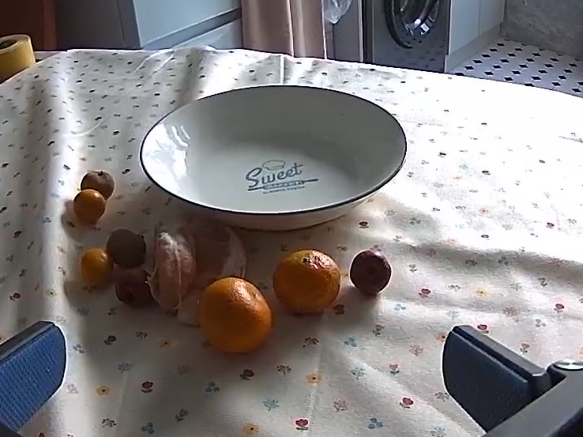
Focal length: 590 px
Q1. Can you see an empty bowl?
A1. yes

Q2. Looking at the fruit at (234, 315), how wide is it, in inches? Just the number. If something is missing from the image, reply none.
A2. 1.5

